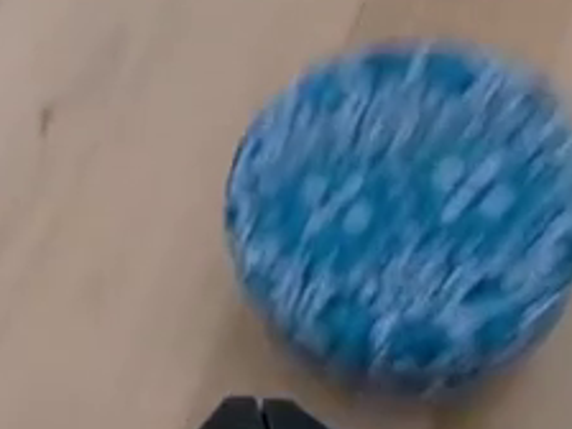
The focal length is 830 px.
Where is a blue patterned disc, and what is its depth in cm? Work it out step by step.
Position in the image: (412, 218)
Edge pixels: (374, 387), (442, 46)
Size in pixels = sqrt((442 - 374)^2 + (387 - 46)^2) = 348 px
True size: about 6.3 cm
Distance from the camera = focal length * true size / size in pixels = 830 * 6.3 / 348 = 15.0 cm
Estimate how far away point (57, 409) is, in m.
0.182
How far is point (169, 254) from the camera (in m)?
0.190
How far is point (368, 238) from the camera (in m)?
0.137
